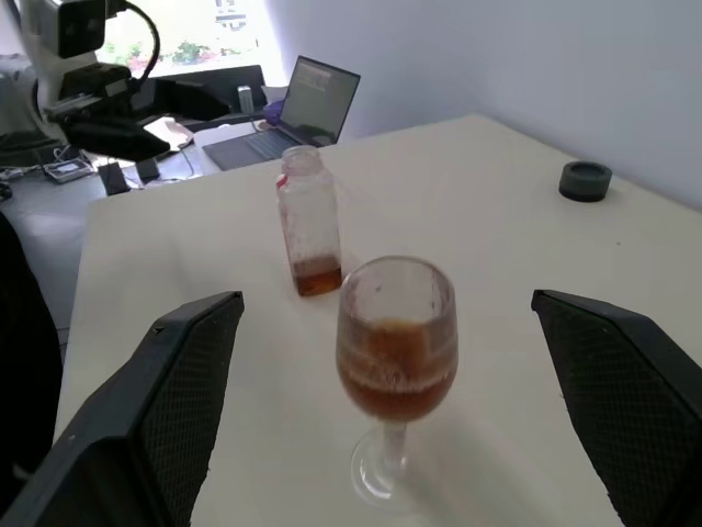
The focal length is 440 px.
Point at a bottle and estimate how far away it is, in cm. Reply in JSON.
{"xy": [305, 181], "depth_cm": 39.4}
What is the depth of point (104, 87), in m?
0.311
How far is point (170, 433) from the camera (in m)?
0.065
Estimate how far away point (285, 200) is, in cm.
40.1
